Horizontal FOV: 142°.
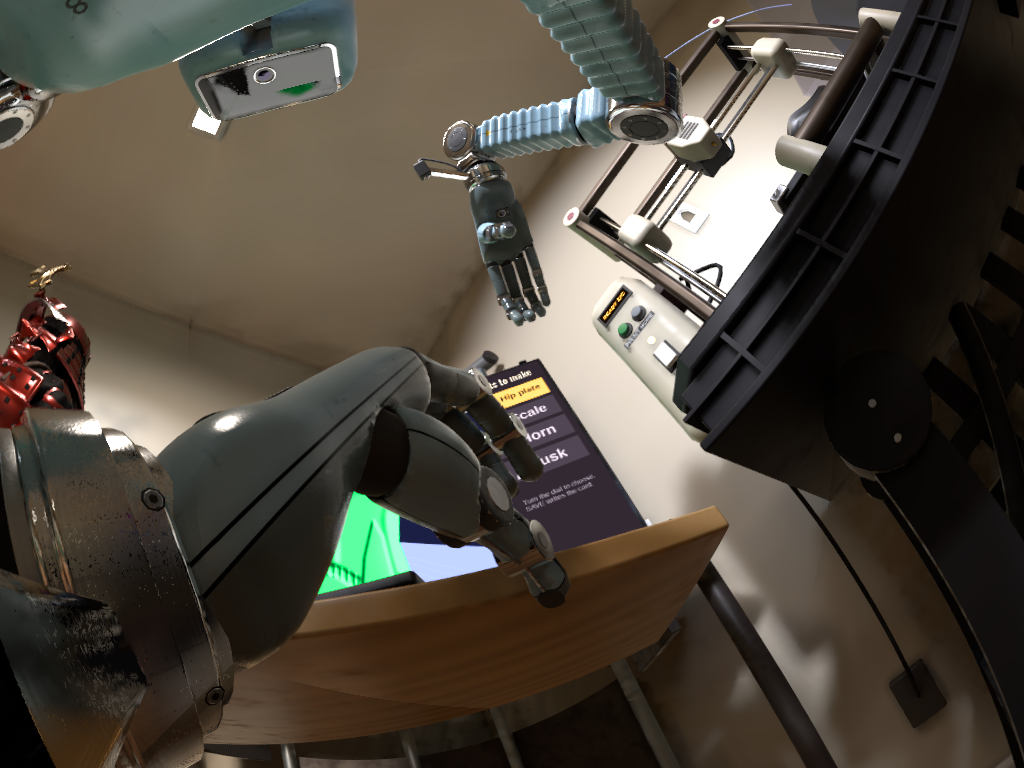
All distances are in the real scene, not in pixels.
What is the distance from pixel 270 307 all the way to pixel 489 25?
161.0 centimetres

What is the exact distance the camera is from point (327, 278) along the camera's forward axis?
174.2 cm

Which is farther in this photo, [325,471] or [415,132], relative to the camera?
[415,132]

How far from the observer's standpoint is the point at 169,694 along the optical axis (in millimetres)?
27

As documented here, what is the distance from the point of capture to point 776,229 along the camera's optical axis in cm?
22.5

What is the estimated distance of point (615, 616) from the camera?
271 millimetres

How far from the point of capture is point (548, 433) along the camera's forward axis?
96.6cm

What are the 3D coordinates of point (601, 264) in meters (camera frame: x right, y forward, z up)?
(0.287, 1.269, 0.384)

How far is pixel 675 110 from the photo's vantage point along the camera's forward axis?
1.176 feet

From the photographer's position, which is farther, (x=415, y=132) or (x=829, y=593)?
(x=415, y=132)

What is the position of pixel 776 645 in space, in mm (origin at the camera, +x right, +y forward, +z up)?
(488, 544, -482)

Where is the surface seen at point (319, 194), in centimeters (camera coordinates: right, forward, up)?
(-82.0, 150.2, 80.7)

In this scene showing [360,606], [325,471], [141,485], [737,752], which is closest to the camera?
[141,485]

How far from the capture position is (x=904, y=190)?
156mm

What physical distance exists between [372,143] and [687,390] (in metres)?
1.71

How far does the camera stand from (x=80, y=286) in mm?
1185

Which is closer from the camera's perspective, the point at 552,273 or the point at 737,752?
the point at 737,752

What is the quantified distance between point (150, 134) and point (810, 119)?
2.10 m

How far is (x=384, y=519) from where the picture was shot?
33.49 inches

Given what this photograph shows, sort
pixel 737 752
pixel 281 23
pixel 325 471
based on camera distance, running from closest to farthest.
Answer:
pixel 325 471
pixel 281 23
pixel 737 752

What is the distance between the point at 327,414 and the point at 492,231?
0.49 m

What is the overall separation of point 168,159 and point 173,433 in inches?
45.09

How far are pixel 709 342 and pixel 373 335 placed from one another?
6.397ft
